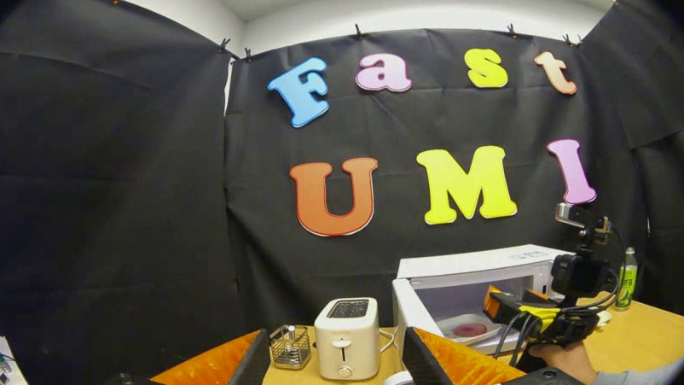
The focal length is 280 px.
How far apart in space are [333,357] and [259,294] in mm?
552

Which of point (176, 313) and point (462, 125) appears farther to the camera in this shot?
point (462, 125)

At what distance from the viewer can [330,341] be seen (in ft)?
1.413

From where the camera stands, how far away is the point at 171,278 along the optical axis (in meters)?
0.672

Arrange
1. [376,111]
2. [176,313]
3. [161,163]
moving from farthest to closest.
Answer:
[376,111], [161,163], [176,313]

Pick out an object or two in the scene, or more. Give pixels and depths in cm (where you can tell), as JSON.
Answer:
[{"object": "microwave", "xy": [472, 268], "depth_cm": 48.5}, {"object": "plate", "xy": [468, 329]}, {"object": "white toaster", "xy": [346, 337], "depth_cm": 42.6}, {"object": "small wire basket", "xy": [290, 346]}]

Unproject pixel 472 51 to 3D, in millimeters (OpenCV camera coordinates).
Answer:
(568, -718, 953)

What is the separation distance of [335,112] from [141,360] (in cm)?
117.0

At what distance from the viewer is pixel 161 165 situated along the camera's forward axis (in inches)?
28.50

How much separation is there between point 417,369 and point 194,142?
986 millimetres

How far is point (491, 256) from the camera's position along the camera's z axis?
22.99 inches

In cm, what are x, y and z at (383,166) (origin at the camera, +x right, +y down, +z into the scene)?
(14.4, -10.6, 93.9)

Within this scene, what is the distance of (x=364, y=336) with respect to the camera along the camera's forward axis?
0.427m

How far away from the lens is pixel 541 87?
33.82 inches

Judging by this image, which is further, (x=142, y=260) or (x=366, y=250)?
(x=366, y=250)

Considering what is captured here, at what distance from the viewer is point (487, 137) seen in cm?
89.0

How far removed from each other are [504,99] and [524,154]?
26.8 centimetres

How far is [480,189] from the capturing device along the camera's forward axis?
85.9 centimetres
